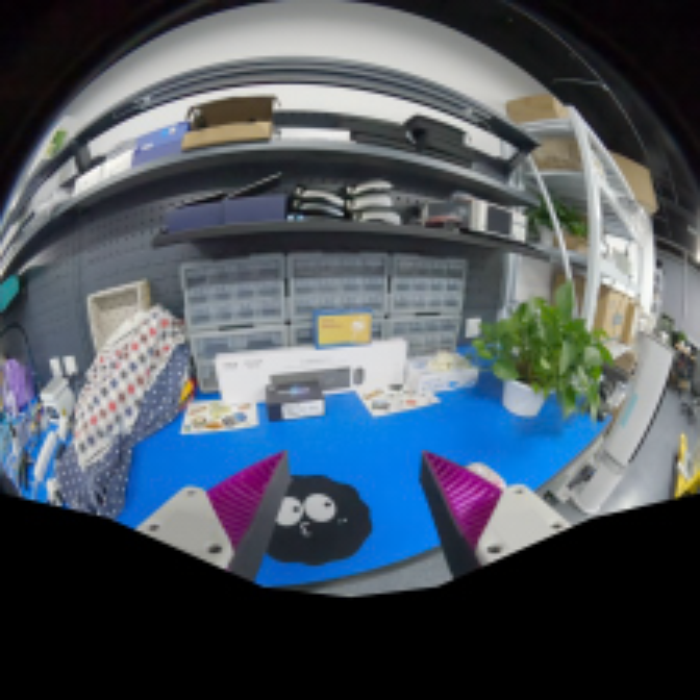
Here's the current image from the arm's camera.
- distance camera to the point at 404,298: 813 mm
- camera depth of the blue mat at pixel 376,454: 551 mm
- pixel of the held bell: held bell not visible
- distance from camera to the point at 460,479: 112 mm
